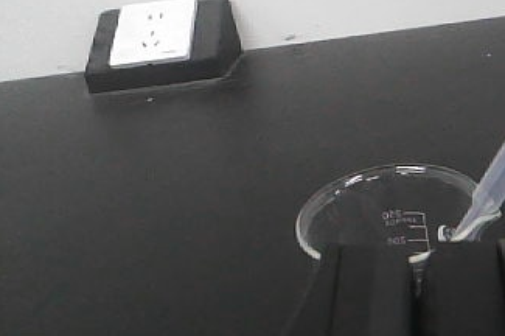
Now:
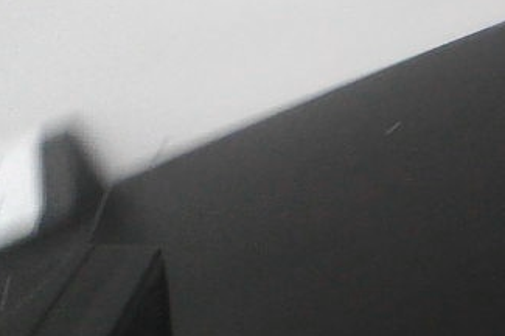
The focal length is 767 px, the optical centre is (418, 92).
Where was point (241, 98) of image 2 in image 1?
[368, 11]
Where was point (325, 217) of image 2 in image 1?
[419, 96]
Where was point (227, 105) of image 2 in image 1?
[355, 13]
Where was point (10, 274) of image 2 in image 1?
[152, 91]
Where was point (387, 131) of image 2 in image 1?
[486, 54]
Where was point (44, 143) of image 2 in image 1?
[204, 1]
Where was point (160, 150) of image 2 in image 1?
[291, 36]
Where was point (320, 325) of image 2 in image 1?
[399, 156]
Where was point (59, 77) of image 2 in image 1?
out of view
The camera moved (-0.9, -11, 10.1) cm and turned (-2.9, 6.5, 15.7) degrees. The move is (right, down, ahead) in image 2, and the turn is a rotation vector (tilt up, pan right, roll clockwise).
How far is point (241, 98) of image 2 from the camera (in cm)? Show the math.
In image 1: (368, 11)
Lens distortion: small
Corrected for the turn = (368, 11) rotated by (2.9, -6.5, -15.7) degrees = (254, -1)
Parallax in y = -1 − 98 = -99 px
Pixels from centre = -1 − 92 = -93 px
Depth = (focal length × move down − pixels from centre × move ahead) / parallax = (767 × (-11) − (-93) × 10.1) / (-99) = (-8437 − (-939.3)) / (-99) = -7497.7 / (-99) = 75.7 cm
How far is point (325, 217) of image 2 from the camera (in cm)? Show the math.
In image 1: (419, 96)
Lens distortion: small
Corrected for the turn = (419, 96) rotated by (2.9, -6.5, -15.7) degrees = (328, 69)
Parallax in y = 69 − 217 = -148 px
Pixels from centre = 69 − 92 = -23 px
Depth = (focal length × move down − pixels from centre × move ahead) / parallax = (767 × (-11) − (-23) × 10.1) / (-148) = (-8437 − (-232.3)) / (-148) = -8204.7 / (-148) = 55.4 cm
